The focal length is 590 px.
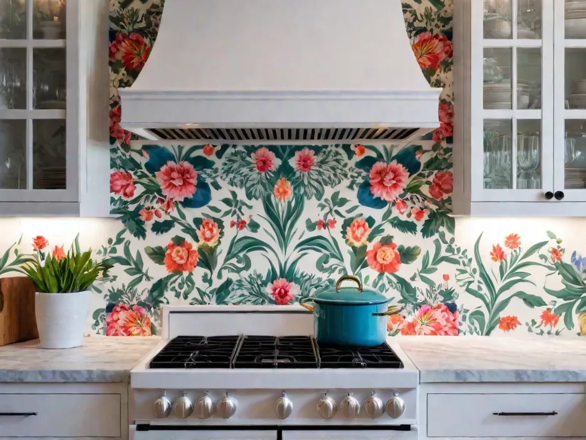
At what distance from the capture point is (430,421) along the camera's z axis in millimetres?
1787

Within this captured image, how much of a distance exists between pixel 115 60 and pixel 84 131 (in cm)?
43

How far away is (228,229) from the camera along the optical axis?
238cm

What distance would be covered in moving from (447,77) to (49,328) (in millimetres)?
1781

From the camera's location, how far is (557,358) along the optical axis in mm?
1944

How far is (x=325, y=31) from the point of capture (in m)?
1.98

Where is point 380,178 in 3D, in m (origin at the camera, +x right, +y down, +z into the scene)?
(0.35, -0.17, 2.37)

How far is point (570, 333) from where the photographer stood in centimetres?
236

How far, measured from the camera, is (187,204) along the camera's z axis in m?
2.37

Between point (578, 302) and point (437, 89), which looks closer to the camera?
point (437, 89)

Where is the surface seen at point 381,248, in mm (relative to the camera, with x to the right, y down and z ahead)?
(358, 113, 2374)

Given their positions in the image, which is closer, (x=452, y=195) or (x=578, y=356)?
(x=578, y=356)

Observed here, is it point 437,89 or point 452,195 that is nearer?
point 437,89

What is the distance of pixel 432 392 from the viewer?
5.86ft

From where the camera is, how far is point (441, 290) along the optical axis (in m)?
2.37

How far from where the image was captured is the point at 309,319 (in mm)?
2294

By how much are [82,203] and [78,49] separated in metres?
0.53

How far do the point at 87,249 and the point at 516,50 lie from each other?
1.80m

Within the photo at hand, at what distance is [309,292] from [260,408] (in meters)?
0.70

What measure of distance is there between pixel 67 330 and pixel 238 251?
27.5 inches

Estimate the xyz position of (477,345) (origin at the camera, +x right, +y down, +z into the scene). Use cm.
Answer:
(68, 46, 216)
